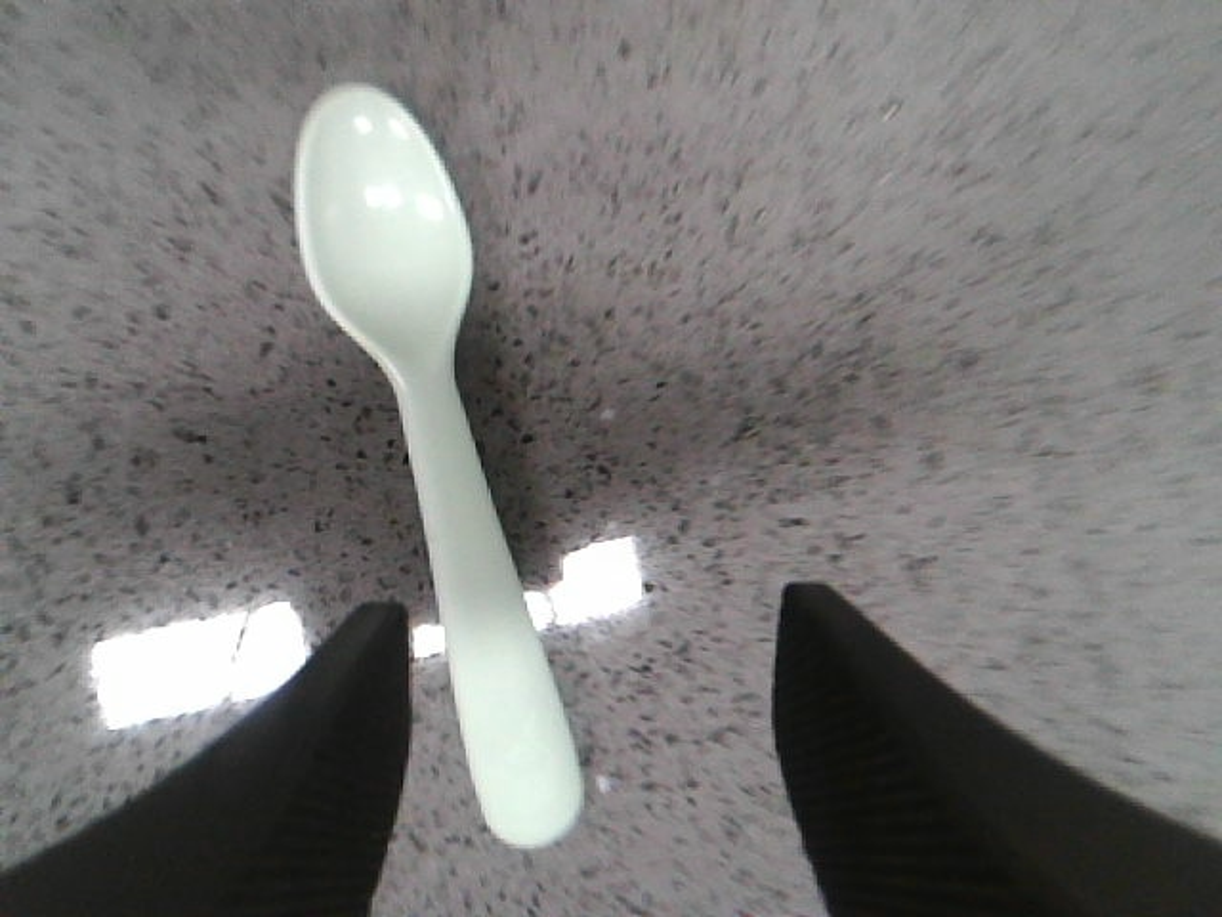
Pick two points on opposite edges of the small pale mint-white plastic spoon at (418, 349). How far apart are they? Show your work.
Physical size: about 15.4 cm
Opposite edges: (334, 90), (573, 822)
Size in the image = sqrt((573 - 334)^2 + (822 - 90)^2) = 770 px
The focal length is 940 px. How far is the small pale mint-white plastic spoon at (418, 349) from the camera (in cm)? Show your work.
Depth = focal length * physical size / size in the image = 940 * 15.4 / 770 = 18.8 cm
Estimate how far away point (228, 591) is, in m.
0.19
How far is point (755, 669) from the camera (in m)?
0.21
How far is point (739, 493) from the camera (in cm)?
20.5
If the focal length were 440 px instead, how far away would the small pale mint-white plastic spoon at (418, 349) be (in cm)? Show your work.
Depth = focal length * physical size / size in the image = 440 * 15.4 / 770 = 8.8 cm
